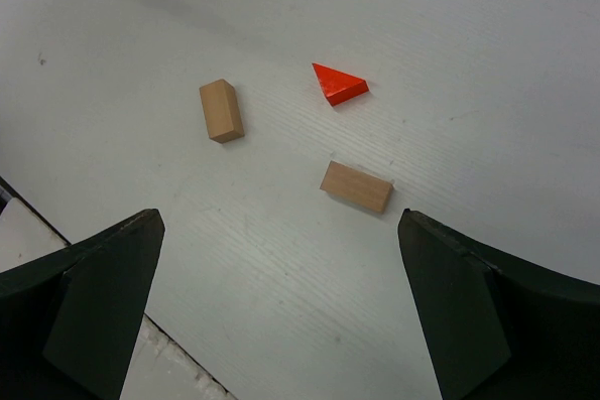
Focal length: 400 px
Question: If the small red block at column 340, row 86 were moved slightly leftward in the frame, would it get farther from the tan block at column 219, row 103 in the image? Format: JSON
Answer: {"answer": "no"}

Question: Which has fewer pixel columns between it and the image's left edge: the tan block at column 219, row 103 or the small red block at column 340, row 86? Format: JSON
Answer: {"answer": "the tan block"}

